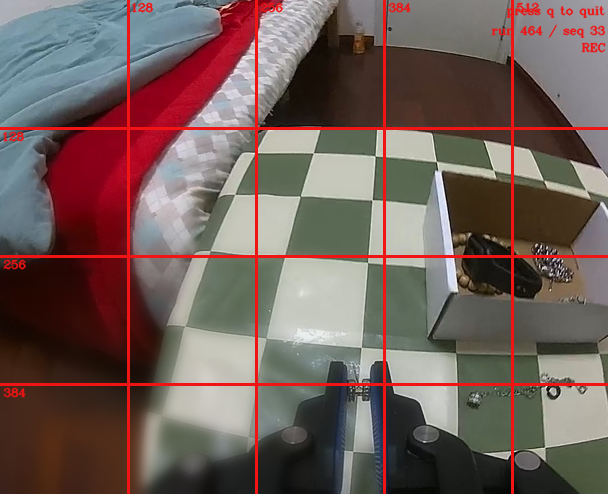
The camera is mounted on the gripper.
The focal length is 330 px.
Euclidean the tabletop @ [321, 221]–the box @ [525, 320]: 211 millimetres
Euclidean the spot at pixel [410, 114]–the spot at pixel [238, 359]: 1334 millimetres
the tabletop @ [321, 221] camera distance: 331 millimetres
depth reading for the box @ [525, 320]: 194 millimetres
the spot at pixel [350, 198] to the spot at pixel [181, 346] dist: 224 millimetres
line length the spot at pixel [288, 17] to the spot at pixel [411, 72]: 997 millimetres
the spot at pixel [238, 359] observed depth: 250 millimetres
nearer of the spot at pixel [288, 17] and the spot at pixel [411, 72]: the spot at pixel [288, 17]
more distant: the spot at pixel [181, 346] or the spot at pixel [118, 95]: the spot at pixel [118, 95]
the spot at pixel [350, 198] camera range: 347 millimetres
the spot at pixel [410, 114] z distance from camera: 1292 millimetres
